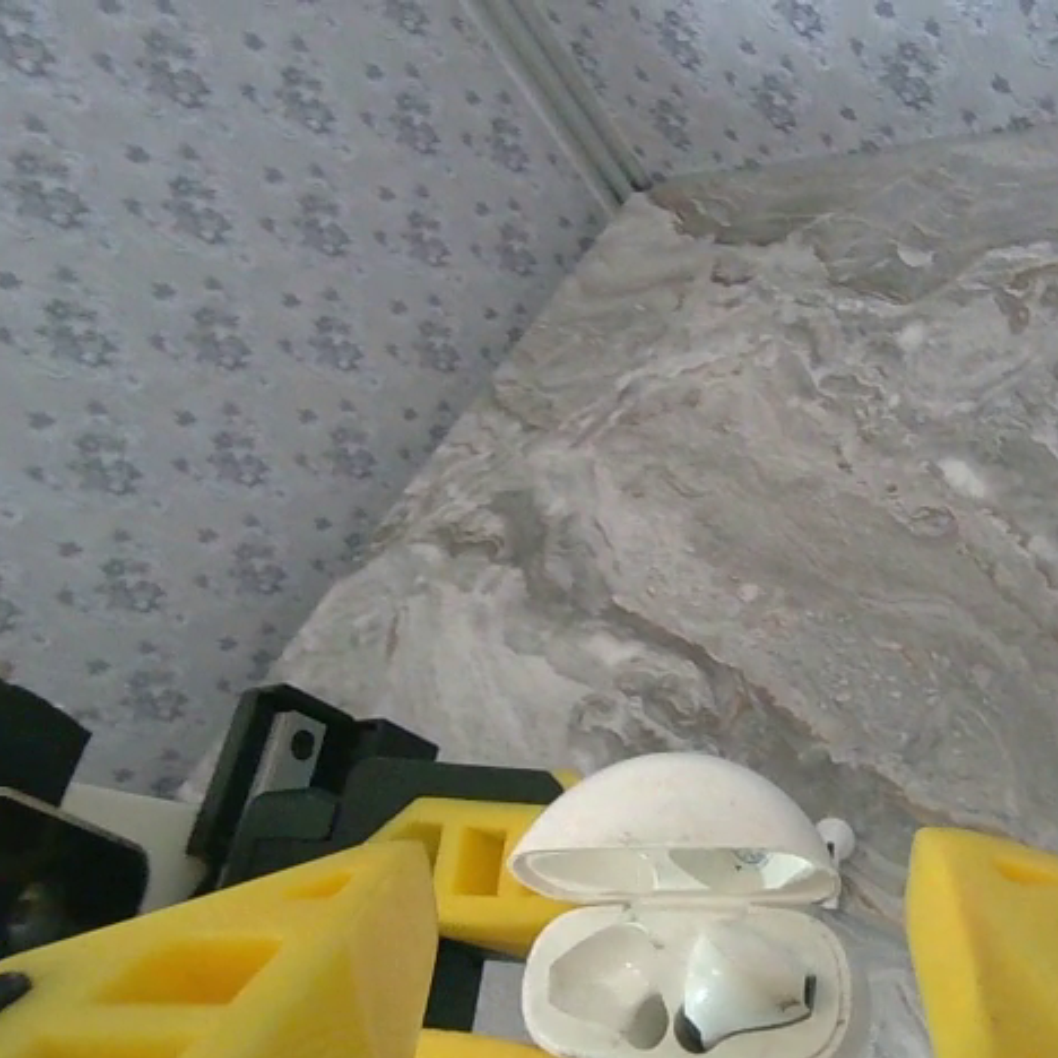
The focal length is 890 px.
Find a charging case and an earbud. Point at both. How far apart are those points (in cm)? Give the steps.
Charging case: pixel (670, 846), depth ≈ 11.5 cm
Earbud: pixel (744, 984), depth ≈ 11.3 cm
Gap in the image plane ≈ 2.0 cm
Depth gap = 11.5 − 11.3 = 0.2 cm
Total distance = √(gap in the image plane² + depth gap²) = √(2.0² + 0.2²) = 2.0 cm
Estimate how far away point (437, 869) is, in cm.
14.4
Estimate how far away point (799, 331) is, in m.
0.540
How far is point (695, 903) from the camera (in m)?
0.123
